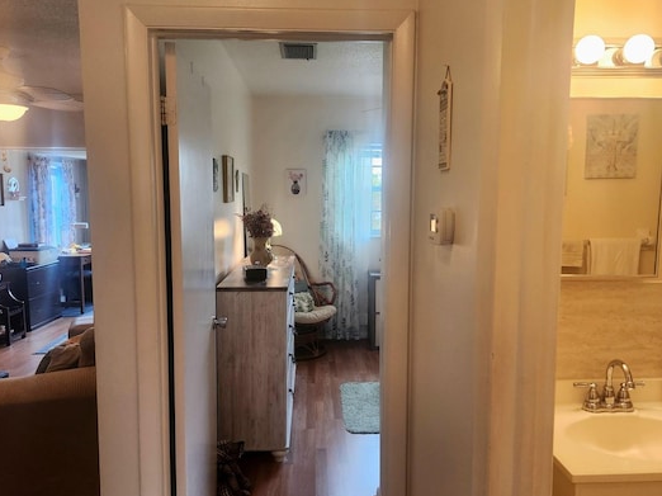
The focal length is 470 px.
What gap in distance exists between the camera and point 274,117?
4.86 meters

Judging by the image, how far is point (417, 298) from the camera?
1.54 metres

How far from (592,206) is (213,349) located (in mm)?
1723

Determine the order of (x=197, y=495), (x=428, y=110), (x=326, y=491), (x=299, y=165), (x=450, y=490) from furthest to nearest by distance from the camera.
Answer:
(x=299, y=165) > (x=326, y=491) > (x=197, y=495) > (x=428, y=110) > (x=450, y=490)

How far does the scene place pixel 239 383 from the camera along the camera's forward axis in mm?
2646

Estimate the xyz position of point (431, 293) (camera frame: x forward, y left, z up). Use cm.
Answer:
(135, -29, -13)

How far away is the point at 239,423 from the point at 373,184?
9.71 ft

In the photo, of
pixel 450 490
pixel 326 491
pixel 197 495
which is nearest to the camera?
pixel 450 490

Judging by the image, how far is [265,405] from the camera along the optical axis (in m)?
2.67

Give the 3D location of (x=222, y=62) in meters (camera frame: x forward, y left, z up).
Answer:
(3.16, 0.73, 1.24)

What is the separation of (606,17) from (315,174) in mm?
3611

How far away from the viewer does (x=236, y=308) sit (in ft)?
8.60

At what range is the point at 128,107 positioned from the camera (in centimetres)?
150

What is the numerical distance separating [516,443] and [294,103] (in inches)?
176

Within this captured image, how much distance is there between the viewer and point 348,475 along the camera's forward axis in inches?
102

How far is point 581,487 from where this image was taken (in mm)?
1163

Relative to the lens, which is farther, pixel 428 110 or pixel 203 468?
pixel 203 468

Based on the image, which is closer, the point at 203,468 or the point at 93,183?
the point at 93,183

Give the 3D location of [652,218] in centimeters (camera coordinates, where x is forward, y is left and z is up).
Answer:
(150, -104, 9)

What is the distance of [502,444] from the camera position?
2.93ft

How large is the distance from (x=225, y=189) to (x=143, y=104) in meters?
1.67

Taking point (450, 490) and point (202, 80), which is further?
point (202, 80)

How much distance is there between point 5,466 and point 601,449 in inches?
89.6
